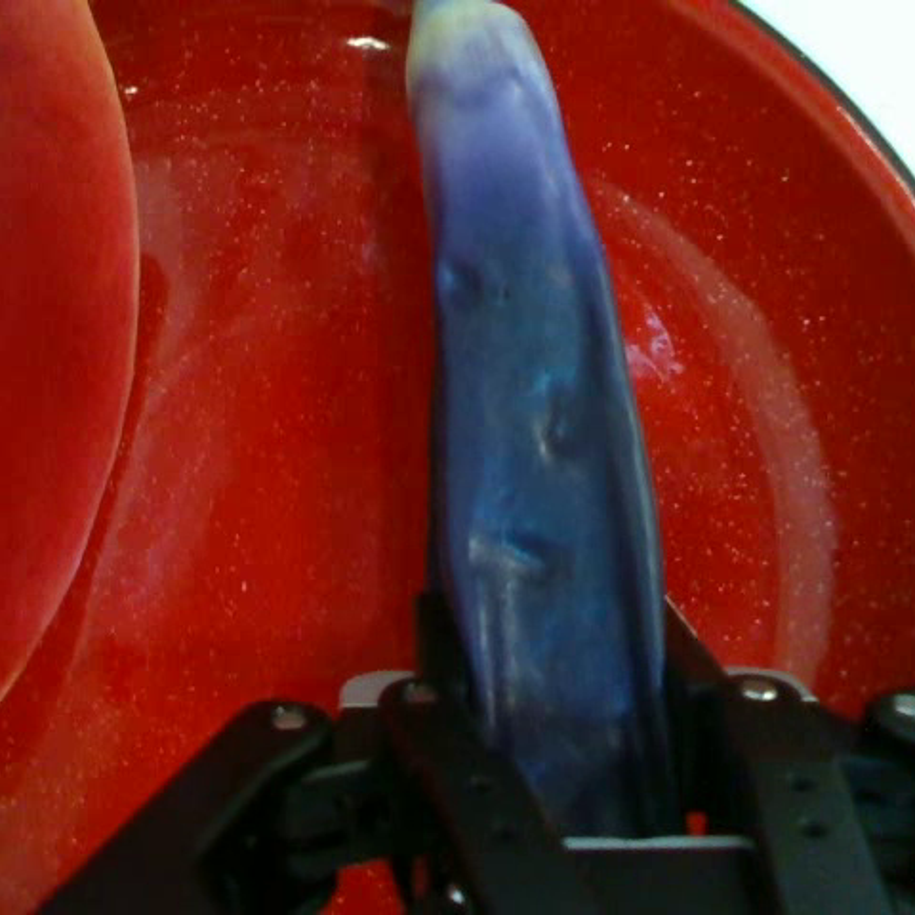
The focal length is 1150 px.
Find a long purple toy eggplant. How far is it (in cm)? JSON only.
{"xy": [546, 525], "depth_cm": 16.0}
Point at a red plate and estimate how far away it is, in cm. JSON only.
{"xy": [252, 570], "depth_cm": 21.8}
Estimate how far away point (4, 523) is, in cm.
18.6
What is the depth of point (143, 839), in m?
0.11
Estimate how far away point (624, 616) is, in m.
0.15
